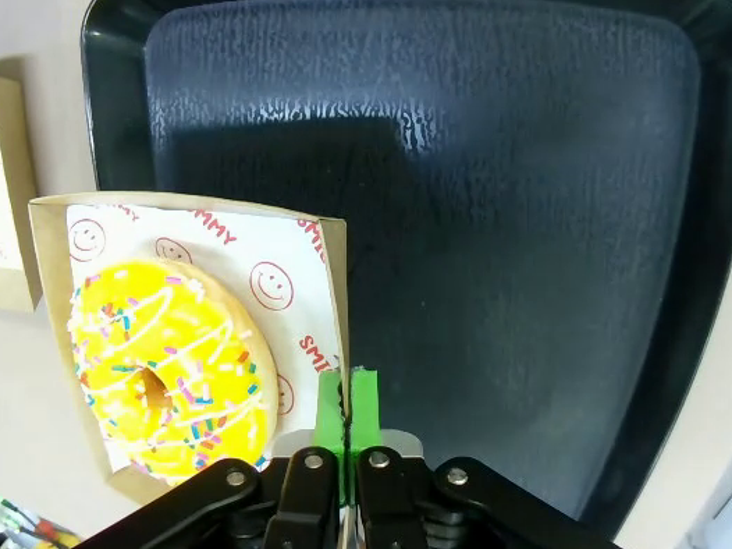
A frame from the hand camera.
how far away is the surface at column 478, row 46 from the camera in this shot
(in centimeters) I'd say 18.4 cm.
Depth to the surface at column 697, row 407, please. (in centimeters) Looks like 24.3 cm.
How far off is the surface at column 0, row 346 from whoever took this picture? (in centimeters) 32.7 cm from the camera.
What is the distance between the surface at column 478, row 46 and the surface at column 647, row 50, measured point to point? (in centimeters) Roughly 7.3 cm.
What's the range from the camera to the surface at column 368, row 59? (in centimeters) Around 19.3 cm.
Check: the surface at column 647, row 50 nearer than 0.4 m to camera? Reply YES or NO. YES
